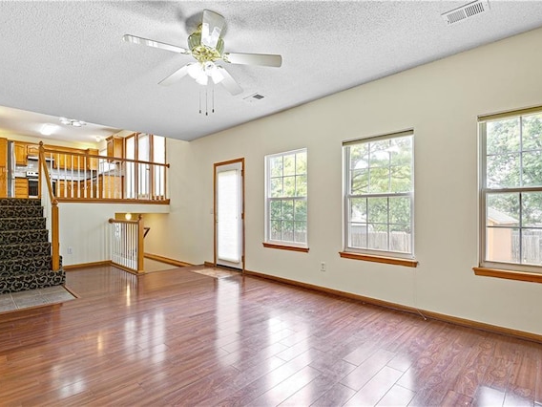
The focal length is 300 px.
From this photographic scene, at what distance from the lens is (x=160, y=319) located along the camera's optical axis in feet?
10.6

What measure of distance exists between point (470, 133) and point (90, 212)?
21.9 feet

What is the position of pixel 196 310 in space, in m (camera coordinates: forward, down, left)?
(3.57, 1.26, 0.89)

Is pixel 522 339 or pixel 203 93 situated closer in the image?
pixel 522 339

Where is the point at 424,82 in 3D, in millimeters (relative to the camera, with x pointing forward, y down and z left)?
(3422, -1346, -1703)

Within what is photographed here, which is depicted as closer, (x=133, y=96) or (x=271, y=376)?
(x=271, y=376)

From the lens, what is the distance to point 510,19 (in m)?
2.61

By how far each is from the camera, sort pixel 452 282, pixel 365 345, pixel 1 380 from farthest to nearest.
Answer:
pixel 452 282
pixel 365 345
pixel 1 380

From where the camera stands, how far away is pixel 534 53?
2.77 meters

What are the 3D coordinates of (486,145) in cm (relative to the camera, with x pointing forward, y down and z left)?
(310, -58, -216)

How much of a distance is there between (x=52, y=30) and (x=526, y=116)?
4328mm

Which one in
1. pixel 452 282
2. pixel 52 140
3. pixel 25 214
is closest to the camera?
pixel 452 282

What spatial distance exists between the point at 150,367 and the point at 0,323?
205cm

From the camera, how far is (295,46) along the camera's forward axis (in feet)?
9.65

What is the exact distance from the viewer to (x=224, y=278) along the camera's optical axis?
17.1 ft

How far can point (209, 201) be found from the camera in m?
6.40

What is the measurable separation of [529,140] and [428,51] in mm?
1274

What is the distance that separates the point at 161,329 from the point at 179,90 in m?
2.93

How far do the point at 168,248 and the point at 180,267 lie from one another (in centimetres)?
102

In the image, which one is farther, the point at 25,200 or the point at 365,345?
the point at 25,200

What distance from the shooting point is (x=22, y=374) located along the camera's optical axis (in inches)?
83.7

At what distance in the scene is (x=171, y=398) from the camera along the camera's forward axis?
1.90 meters

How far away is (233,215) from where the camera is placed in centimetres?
588
